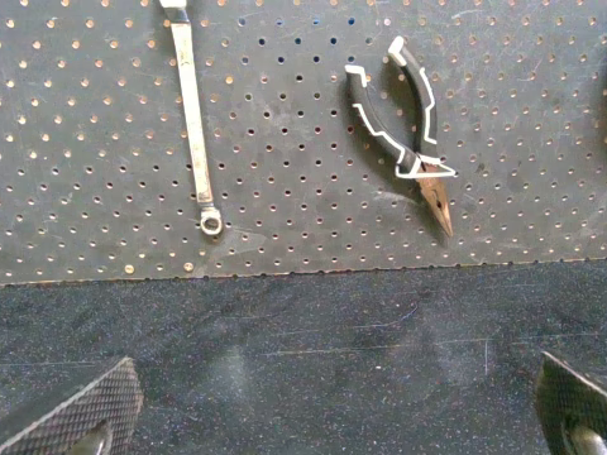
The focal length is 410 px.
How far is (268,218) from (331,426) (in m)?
0.18

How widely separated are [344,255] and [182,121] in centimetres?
17.8

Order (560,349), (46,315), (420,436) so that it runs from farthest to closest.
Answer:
1. (46,315)
2. (560,349)
3. (420,436)

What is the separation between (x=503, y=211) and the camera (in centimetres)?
35.8

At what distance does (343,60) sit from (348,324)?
0.20m

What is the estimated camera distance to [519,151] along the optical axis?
1.094 ft

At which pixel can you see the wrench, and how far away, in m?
[194,114], 0.315 m

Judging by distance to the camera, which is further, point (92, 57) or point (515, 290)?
point (515, 290)

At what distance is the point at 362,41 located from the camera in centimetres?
29.6

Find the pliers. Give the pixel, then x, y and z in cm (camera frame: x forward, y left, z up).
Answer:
(433,191), at (34.2, -11.0, 3.1)

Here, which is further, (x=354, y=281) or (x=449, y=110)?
(x=354, y=281)

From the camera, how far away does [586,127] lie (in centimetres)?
32.4

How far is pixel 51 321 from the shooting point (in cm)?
33.8

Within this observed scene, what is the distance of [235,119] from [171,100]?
1.94 inches

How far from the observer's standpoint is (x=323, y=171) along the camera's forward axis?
340 millimetres

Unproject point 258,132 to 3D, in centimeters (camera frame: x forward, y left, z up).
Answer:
(32.5, 3.5, 7.5)

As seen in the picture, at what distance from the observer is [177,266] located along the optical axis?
1.238 ft

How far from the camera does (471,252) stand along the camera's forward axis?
0.38 meters

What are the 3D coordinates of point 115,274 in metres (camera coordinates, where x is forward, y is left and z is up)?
(0.380, 0.169, -0.043)
